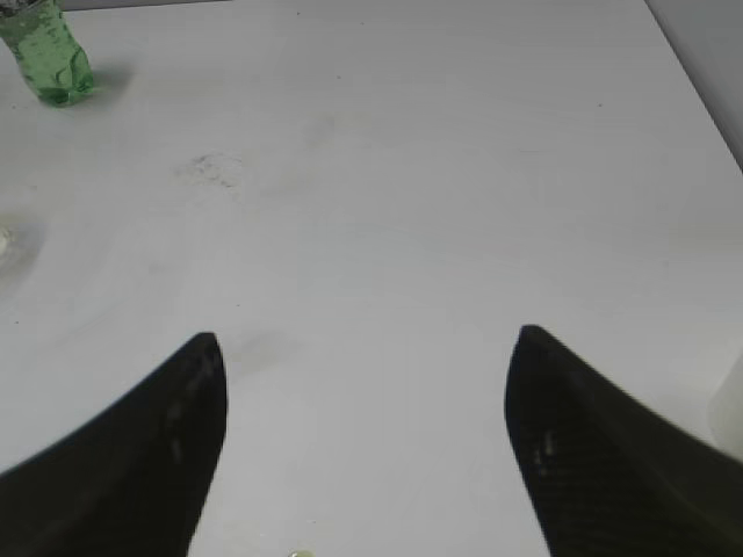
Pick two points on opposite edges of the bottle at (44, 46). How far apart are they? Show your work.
Physical size ≈ 5.1 cm
Edges: (17, 61), (70, 34)
Size in pixels = √((70 - 17)² + (61 - 34)²) = 59 px
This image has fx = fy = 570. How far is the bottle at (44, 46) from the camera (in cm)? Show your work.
Distance = focal length · physical size / size in pixels = 570 · 5.1 / 59 = 49.3 cm
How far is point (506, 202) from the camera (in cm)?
44.0
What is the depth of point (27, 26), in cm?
48.7
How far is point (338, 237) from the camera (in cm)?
42.8
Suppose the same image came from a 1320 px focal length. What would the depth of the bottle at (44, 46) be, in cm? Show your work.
Distance = focal length · physical size / size in pixels = 1320 · 5.1 / 59 = 114.1 cm
